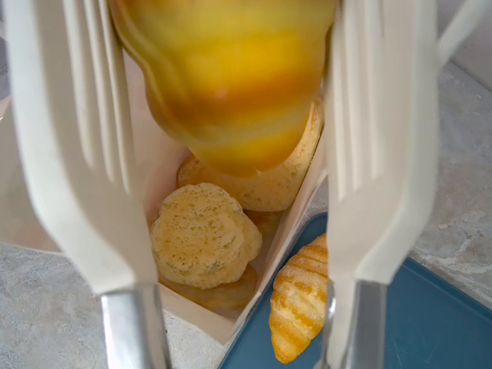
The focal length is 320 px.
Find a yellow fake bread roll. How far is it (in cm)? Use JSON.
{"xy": [208, 240], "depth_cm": 24.4}
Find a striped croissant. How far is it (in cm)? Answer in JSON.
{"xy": [302, 279], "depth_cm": 32.1}
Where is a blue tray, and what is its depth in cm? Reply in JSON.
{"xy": [452, 345], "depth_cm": 34.8}
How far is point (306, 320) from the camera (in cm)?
31.8
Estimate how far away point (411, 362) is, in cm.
34.3
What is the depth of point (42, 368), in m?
0.355
